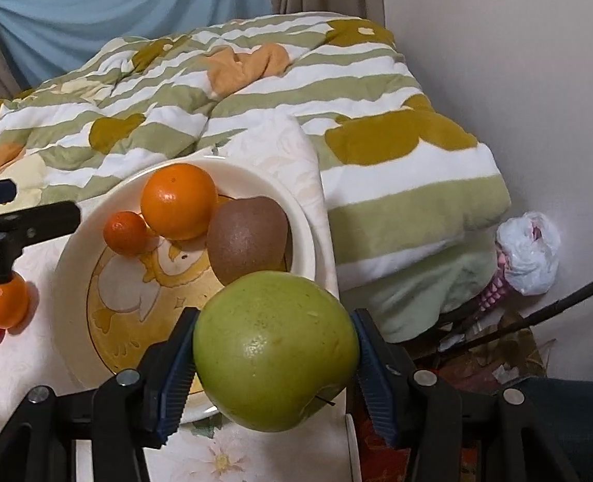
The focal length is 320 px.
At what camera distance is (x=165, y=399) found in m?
0.067

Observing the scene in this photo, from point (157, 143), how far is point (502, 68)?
28.59 inches

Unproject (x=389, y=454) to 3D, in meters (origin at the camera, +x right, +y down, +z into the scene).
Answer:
(0.205, 0.452, 0.546)

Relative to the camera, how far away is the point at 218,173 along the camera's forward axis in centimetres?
24.4

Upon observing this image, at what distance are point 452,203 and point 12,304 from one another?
1.640ft

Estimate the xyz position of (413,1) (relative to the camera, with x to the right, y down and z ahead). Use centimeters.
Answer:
(38.1, -73.2, 73.0)

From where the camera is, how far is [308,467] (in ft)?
0.485

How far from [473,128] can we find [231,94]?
0.611 metres

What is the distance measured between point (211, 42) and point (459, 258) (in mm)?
896

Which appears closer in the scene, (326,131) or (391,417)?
(391,417)

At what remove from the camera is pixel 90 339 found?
19.5 cm

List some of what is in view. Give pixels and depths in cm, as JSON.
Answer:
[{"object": "plastic bag", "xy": [527, 255], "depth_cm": 48.6}, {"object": "green-striped quilt", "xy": [221, 109], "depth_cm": 66.1}, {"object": "orange", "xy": [4, 300], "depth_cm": 18.9}, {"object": "green apple", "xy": [276, 348], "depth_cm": 8.4}]

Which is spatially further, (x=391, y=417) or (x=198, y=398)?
(x=198, y=398)

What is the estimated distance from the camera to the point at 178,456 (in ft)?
0.522

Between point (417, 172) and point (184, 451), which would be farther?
point (417, 172)

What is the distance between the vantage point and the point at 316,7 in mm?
1031

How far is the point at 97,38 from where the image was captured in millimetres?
1032

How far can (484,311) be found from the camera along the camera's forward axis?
0.677 meters
